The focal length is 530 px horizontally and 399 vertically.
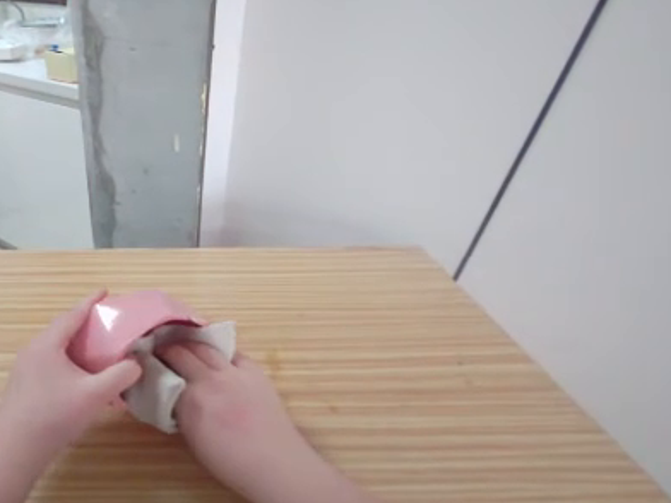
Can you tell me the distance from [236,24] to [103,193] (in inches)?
18.03

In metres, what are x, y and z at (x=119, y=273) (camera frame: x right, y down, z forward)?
(-0.241, 0.038, 0.574)

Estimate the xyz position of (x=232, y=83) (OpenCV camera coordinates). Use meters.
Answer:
(-0.134, -0.305, 0.706)

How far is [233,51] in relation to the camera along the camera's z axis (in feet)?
2.219

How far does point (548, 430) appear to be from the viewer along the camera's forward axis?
49.7 centimetres

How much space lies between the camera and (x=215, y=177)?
0.816m

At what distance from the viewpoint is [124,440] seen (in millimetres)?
368

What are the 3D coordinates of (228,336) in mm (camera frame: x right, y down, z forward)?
(-79, 84, 401)

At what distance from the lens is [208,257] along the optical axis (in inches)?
24.46

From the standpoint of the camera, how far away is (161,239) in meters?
0.892

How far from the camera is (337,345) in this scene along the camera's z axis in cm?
53.8

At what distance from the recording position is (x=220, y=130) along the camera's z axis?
759 millimetres

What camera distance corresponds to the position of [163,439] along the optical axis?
1.235 ft
